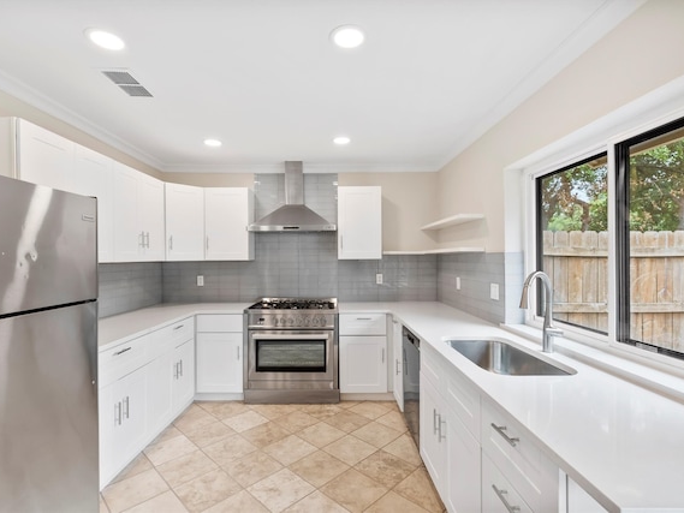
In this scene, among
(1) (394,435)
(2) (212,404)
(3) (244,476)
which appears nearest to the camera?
(3) (244,476)

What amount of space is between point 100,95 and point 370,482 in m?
3.01

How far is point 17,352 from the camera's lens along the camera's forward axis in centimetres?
111

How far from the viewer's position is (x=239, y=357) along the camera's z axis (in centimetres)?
295

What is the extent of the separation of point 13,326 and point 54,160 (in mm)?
1091

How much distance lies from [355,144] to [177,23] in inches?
70.0

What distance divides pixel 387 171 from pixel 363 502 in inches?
119

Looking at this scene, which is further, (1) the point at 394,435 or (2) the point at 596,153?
(1) the point at 394,435

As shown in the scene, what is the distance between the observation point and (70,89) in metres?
1.86

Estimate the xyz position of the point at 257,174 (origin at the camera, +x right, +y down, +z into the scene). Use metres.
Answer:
(-0.98, -0.95, 3.54)

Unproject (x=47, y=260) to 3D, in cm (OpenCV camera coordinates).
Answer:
(-122, 1, 122)

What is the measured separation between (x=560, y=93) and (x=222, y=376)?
130 inches

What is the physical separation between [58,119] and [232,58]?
4.90ft

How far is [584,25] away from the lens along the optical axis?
141 centimetres

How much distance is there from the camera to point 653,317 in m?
1.41

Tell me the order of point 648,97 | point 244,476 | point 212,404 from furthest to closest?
point 212,404 → point 244,476 → point 648,97

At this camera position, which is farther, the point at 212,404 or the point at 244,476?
the point at 212,404

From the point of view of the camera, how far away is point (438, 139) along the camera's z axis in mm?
2844

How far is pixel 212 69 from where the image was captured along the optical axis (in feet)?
5.53

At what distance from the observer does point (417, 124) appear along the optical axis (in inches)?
98.1

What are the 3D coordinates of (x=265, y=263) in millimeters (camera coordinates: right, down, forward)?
(-900, 82, 3547)

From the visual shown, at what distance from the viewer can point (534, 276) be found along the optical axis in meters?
1.69
